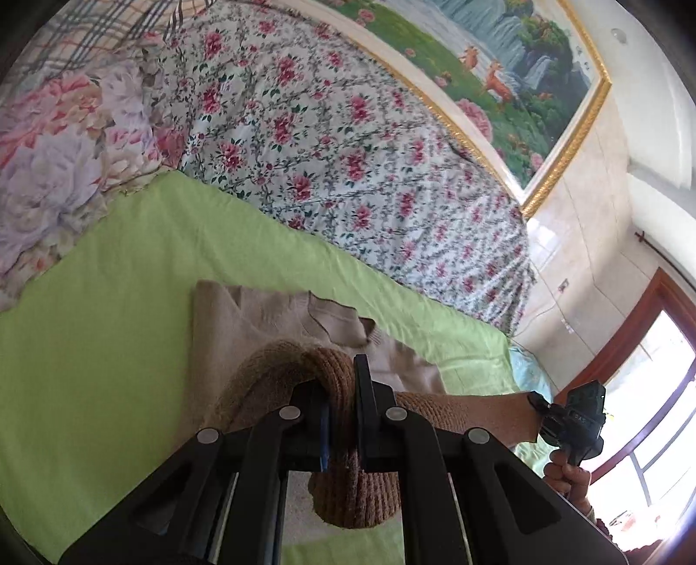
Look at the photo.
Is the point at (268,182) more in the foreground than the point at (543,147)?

Yes.

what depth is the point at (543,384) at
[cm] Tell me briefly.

156.6 cm from the camera.

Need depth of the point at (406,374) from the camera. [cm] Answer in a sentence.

The depth is 51.0 cm.

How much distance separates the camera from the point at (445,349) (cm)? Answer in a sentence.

That's 65.1 cm.

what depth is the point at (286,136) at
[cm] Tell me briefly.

About 41.4 cm.

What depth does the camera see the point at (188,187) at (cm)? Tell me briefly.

Looks like 39.9 cm.

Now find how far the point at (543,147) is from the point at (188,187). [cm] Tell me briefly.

Just about 124.0 cm.

